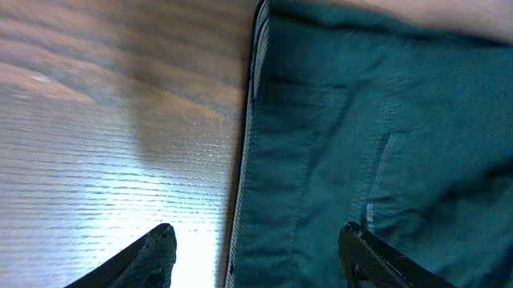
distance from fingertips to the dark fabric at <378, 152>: 147 millimetres.
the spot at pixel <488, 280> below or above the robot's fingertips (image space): Below.
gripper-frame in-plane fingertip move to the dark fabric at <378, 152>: 95 millimetres right, then 23 millimetres down.
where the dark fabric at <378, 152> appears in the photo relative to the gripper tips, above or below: Above.
